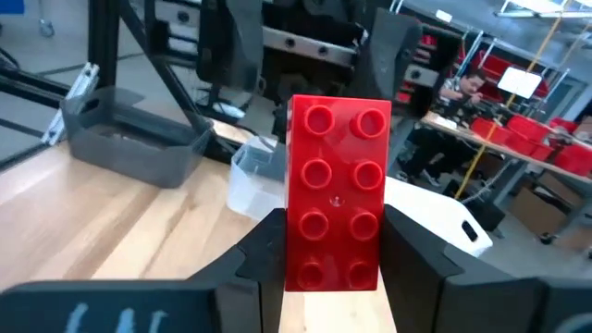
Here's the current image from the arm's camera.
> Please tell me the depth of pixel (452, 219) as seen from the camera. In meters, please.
Roughly 0.556 meters.
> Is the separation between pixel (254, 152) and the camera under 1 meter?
Yes.
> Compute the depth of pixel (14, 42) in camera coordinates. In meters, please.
Roughly 2.474 meters.
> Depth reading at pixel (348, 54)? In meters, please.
Roughly 0.168 meters.
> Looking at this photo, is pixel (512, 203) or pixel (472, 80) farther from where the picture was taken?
Pixel (512, 203).
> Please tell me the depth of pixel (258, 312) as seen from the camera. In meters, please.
Roughly 0.064 meters.
